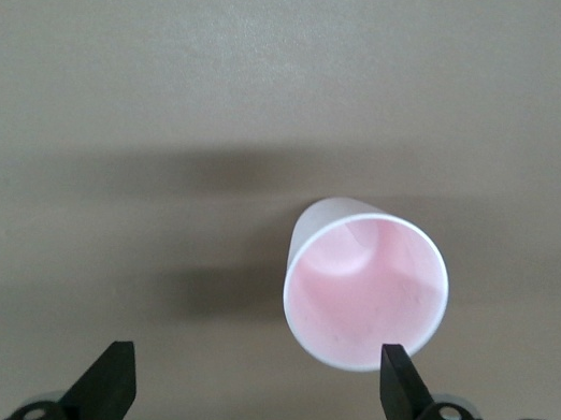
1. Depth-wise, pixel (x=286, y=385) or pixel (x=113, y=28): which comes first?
pixel (x=113, y=28)
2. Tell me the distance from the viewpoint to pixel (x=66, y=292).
266 millimetres
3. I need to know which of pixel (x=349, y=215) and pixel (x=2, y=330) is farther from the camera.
pixel (x=2, y=330)
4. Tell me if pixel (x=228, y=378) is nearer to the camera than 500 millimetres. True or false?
true
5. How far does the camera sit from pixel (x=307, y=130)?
250 millimetres
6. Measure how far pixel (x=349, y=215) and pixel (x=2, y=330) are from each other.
236 millimetres
